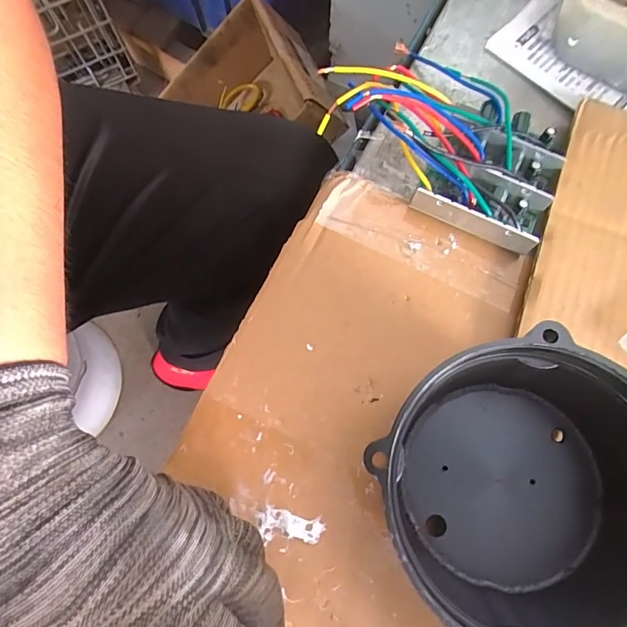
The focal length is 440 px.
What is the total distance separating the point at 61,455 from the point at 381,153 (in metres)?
0.27

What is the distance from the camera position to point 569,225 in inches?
11.53

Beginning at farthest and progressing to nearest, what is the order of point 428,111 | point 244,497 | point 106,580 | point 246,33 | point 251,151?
1. point 246,33
2. point 251,151
3. point 428,111
4. point 244,497
5. point 106,580

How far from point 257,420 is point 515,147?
0.821 feet

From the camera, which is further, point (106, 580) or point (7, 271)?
point (7, 271)

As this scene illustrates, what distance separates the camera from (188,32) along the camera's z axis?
0.85 m

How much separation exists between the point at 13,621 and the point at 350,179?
0.28m

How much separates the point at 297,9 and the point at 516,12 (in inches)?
26.11

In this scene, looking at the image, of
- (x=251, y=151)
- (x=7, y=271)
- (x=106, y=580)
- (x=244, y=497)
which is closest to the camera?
(x=106, y=580)

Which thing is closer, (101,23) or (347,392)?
(347,392)

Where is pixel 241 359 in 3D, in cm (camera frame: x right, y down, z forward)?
(-4.5, 2.9, 27.5)

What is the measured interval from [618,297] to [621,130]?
0.12 m

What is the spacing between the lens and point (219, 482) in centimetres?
25.7

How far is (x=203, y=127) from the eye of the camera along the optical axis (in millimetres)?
390

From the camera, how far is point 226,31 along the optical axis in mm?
643

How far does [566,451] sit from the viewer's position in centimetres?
24.5

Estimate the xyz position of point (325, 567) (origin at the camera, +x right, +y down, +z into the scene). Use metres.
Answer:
(0.007, 0.144, 0.250)

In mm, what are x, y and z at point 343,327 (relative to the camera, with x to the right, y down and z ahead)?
(19, 9, 284)

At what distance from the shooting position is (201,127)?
389mm

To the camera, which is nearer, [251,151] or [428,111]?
[428,111]

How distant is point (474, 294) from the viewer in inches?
11.29

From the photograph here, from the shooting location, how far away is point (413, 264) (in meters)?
0.29

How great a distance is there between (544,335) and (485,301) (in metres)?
0.09
